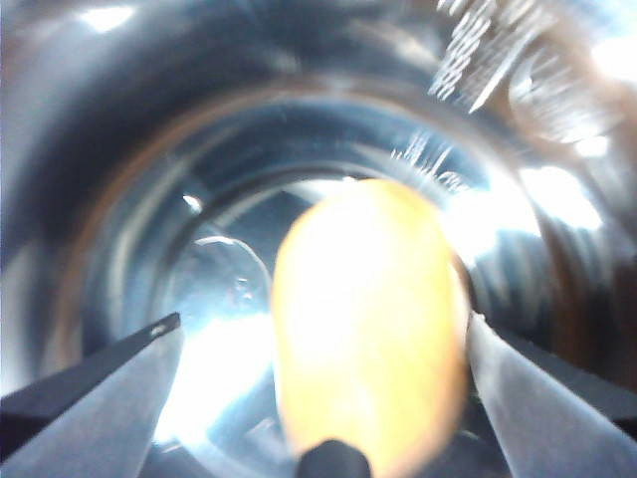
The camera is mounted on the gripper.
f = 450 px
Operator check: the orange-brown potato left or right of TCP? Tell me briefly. For alignment with the orange-brown potato, the direction of travel is right.
